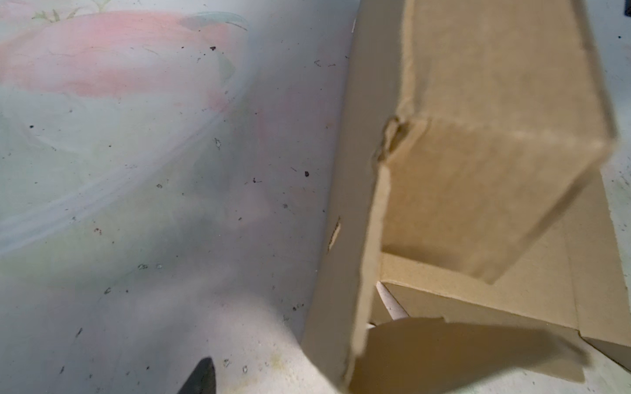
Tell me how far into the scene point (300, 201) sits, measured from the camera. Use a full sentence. Along the camera's viewing axis, point (300, 201) is 8.0 inches out.
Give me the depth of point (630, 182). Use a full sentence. In camera coordinates, point (630, 182) has a depth of 11.4 inches.
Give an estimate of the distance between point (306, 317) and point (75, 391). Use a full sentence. Between point (306, 317) and point (75, 391), the distance is 5.0 inches.
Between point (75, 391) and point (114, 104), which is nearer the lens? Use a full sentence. Looking at point (114, 104) and point (75, 391), what sits nearer the lens is point (75, 391).
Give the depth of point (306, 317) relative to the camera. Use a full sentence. Looking through the camera, point (306, 317) is about 7.0 inches away.
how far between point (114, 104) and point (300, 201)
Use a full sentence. The segment joining point (114, 104) and point (300, 201) has a length of 5.8 inches.
